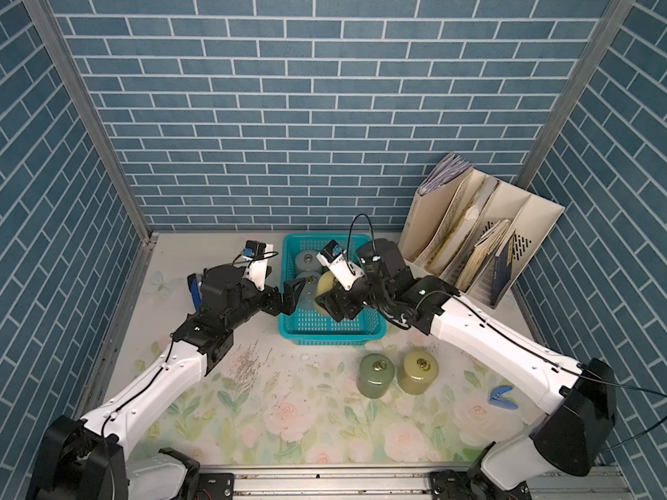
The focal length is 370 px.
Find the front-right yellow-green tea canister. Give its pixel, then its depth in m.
(417, 372), 0.839 m
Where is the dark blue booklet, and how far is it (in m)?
(502, 274), 0.978 m
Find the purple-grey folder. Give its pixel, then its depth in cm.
(453, 165), 99.1 cm
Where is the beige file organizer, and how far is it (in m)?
(478, 229), 1.097 m
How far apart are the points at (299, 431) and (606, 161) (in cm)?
91.6
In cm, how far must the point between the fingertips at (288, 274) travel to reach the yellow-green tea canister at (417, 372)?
37.3
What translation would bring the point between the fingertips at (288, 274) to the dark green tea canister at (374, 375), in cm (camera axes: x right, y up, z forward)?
19.5, -23.3, 4.3
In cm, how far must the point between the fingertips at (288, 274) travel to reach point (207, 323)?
22.4
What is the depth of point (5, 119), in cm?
68.4
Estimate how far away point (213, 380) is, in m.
0.911
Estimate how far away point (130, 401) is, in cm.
46.7
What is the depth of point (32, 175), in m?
0.754
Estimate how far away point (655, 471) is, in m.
0.707
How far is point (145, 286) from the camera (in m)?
1.100
